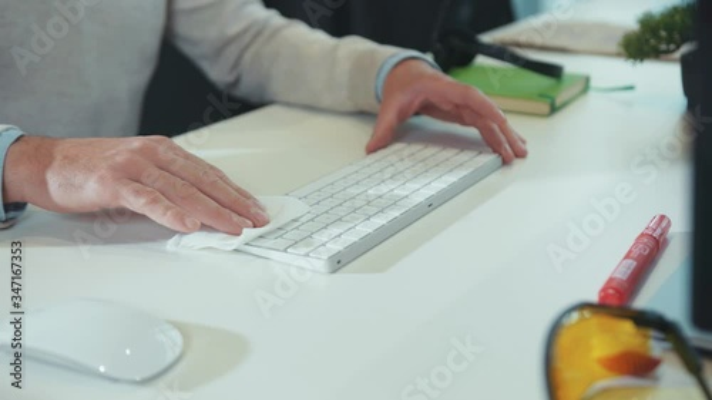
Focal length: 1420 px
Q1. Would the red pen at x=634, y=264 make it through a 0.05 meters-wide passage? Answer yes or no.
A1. yes

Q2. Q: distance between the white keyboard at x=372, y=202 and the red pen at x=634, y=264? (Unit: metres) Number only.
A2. 0.24

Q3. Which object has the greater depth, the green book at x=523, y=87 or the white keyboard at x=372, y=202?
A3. green book

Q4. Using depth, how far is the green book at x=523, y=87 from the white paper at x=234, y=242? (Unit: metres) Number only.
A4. 0.53

